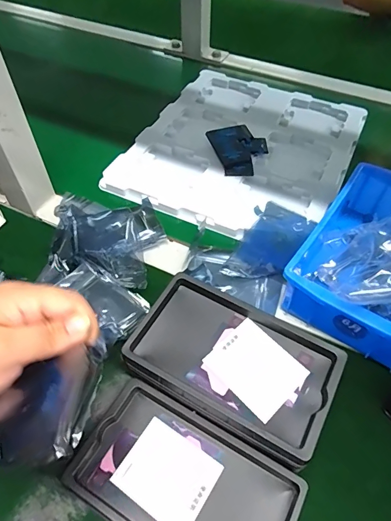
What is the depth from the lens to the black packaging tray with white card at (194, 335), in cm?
30.9
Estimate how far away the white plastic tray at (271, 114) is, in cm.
53.5
